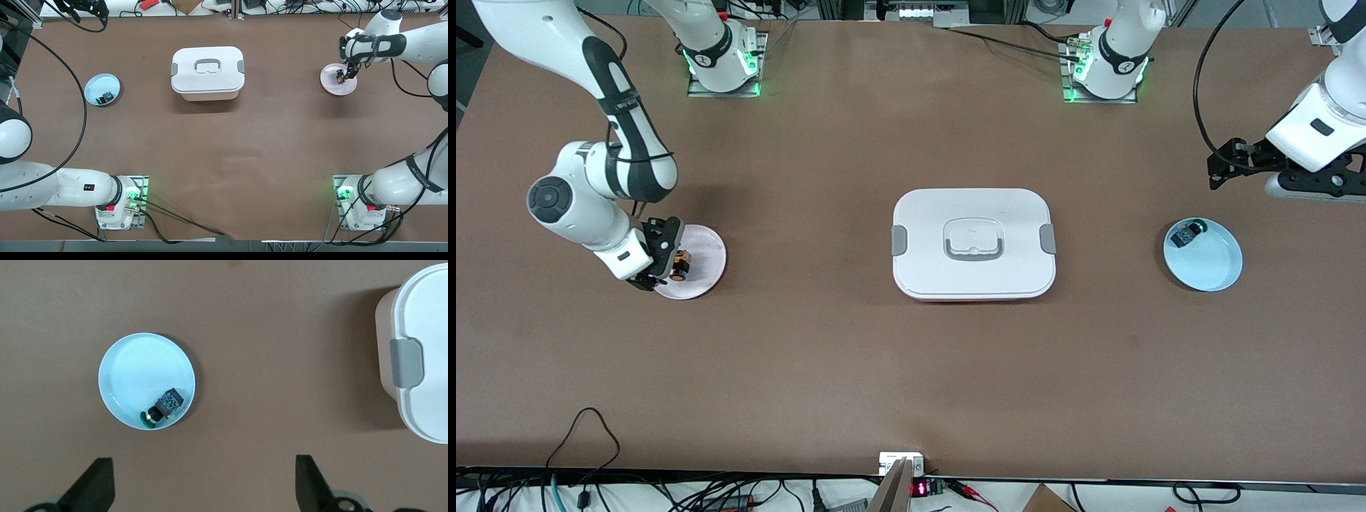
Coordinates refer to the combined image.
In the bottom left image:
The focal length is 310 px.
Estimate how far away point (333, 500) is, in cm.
10.9
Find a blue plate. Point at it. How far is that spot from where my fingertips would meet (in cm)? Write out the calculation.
Where the fingertips would meet: at (206, 461), depth ≈ 16.4 cm
Blue plate: at (131, 370), depth ≈ 59.1 cm
Forward = object depth − fingertip depth = 59.1 − 16.4 = 42.7 cm
Right of the fingertips ≈ -17.1 cm
Down from the fingertips ≈ -1.3 cm
Straight-line distance = √(forward² + right² + down²) = √(42.7² + (-17.1)² + (-1.3)²) = 46.0 cm
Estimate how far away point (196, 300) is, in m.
0.57
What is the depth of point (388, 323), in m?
0.43
